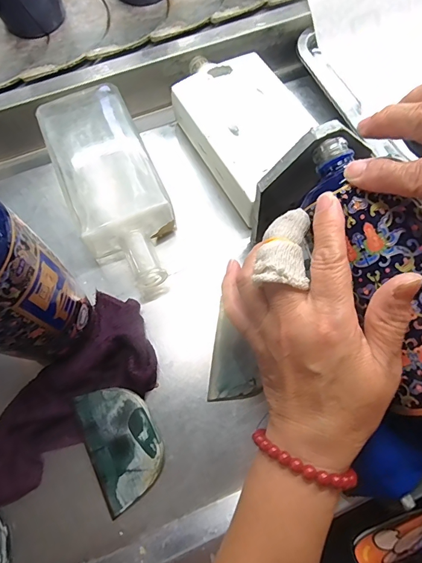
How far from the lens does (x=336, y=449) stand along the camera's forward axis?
20.7cm

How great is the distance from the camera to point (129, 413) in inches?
12.00

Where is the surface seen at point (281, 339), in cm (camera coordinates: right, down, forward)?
(4.1, 3.4, 21.6)

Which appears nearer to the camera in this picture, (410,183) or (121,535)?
(410,183)

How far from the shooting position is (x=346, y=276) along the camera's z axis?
20.5cm

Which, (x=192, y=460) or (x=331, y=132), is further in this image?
(x=192, y=460)

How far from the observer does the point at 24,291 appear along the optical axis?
0.22m

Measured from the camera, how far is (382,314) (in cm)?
20.1

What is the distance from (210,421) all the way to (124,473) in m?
0.08

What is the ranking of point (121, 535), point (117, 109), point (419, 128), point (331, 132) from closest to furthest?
point (419, 128) < point (331, 132) < point (121, 535) < point (117, 109)

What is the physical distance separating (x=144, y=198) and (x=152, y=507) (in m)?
0.26

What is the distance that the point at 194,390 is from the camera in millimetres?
323

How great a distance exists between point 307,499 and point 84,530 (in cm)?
18.9

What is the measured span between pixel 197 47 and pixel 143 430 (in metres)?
0.41

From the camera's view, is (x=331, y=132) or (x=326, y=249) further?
(x=331, y=132)

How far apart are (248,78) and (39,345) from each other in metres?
0.33

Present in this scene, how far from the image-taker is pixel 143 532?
0.29 m

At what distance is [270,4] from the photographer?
1.492 ft

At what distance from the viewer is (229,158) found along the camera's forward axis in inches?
14.02

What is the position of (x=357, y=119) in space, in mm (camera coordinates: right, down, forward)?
(156, -173, 397)

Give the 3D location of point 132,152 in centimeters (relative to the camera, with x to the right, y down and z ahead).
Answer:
(-7.5, -12.4, 35.8)

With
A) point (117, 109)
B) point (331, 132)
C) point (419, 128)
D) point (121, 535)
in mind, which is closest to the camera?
point (419, 128)

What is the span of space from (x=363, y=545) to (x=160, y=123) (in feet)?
1.51
